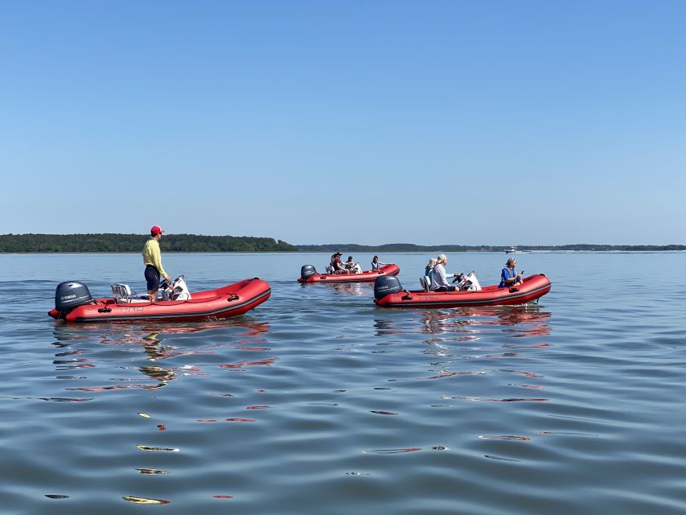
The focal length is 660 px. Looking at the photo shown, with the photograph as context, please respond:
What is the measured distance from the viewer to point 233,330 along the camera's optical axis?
48.1ft

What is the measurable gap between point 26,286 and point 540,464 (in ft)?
97.5

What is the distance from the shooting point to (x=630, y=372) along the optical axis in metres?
9.43

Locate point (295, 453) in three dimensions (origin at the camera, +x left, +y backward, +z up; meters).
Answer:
(0.40, -5.64, -1.67)

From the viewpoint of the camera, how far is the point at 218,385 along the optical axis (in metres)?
8.54

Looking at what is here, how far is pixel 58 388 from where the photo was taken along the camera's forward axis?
27.8 feet

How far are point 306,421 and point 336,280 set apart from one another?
84.8 ft

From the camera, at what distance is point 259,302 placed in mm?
17203

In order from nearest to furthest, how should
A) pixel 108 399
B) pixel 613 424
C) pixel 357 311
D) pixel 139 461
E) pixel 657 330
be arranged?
pixel 139 461 < pixel 613 424 < pixel 108 399 < pixel 657 330 < pixel 357 311

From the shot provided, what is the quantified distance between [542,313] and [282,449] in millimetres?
14001

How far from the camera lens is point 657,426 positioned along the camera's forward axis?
6496mm

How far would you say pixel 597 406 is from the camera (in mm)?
7289

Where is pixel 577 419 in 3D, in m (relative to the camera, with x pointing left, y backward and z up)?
(-2.38, -6.73, -1.64)

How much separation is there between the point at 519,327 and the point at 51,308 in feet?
45.3

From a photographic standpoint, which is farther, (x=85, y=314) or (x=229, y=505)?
(x=85, y=314)

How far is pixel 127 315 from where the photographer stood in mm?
15562

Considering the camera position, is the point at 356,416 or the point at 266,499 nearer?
the point at 266,499

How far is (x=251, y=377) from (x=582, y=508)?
5.43m

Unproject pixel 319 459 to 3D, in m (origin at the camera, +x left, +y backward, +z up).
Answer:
(0.19, -5.50, -1.67)

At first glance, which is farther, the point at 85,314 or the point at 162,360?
the point at 85,314

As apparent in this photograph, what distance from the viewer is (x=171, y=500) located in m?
4.59

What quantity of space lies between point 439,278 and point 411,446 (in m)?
13.5

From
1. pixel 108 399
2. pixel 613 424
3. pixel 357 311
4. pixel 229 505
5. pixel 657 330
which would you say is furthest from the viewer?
pixel 357 311
